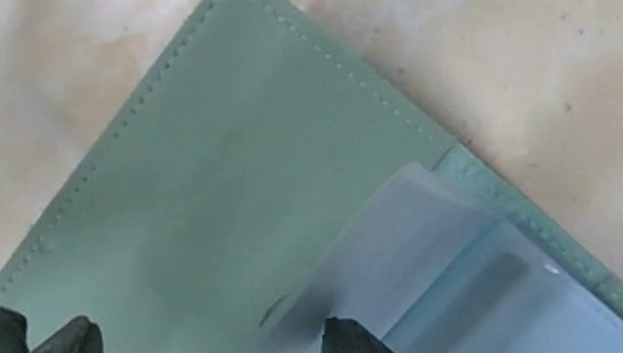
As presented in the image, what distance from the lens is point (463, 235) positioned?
6.79 inches

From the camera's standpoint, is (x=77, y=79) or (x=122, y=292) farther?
(x=77, y=79)

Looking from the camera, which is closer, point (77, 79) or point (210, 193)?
point (210, 193)

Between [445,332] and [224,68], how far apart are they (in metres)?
0.076

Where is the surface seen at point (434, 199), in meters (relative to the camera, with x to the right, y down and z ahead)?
(0.023, 0.005, 0.157)

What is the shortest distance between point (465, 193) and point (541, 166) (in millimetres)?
18

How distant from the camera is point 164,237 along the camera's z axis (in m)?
0.174

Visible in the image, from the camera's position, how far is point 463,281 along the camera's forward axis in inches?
6.95

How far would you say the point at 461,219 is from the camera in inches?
6.63

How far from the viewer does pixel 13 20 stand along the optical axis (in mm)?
222

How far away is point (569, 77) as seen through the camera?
172 mm

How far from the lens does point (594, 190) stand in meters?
0.169

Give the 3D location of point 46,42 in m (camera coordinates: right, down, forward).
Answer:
(-0.075, -0.038, 0.218)

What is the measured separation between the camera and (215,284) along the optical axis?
0.174 meters

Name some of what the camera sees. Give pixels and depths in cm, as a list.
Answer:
- blue-grey pocket leaf (485, 310): 17.5 cm

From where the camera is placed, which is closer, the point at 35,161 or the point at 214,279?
the point at 214,279

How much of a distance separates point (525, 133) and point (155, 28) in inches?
3.81

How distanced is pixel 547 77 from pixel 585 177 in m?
0.023
